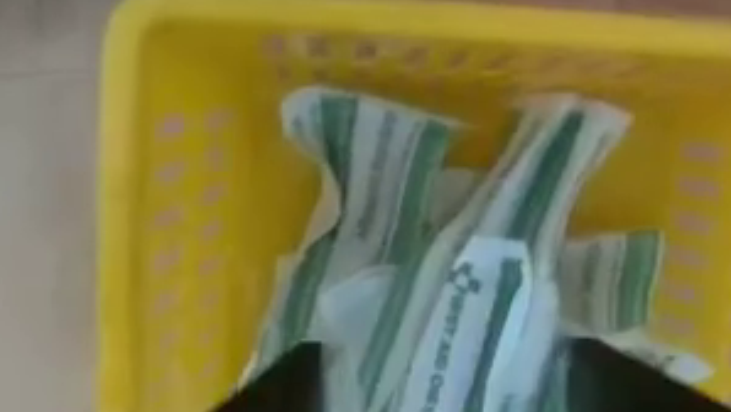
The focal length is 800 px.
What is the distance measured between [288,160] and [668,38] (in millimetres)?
78

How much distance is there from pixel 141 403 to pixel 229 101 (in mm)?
55

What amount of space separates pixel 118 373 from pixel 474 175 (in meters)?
0.074

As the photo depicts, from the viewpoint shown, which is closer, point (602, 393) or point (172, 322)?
point (602, 393)

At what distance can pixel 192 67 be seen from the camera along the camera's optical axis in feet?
0.401

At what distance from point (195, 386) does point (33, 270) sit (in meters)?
0.049

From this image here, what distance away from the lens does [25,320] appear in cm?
16.5

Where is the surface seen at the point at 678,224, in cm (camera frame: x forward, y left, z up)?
(15.7, -6.2, -0.4)

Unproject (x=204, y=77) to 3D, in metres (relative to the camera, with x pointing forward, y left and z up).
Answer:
(0.129, 0.026, 0.021)

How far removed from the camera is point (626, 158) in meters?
0.160

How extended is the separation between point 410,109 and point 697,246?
62mm

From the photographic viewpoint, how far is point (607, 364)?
0.094 m

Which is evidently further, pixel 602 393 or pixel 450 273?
pixel 450 273

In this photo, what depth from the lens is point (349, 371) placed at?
13.4 centimetres

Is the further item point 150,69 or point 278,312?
point 278,312

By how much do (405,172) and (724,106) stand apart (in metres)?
0.059

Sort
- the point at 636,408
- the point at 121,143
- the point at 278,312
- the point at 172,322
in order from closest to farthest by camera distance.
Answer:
the point at 636,408
the point at 121,143
the point at 172,322
the point at 278,312

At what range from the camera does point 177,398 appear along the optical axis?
5.15 inches

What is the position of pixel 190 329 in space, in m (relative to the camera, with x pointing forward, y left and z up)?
(0.134, 0.030, -0.021)

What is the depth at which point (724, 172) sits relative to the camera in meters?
0.144

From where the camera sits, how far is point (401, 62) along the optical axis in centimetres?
12.2

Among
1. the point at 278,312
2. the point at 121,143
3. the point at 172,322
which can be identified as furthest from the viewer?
the point at 278,312

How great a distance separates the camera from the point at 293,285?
0.146 meters
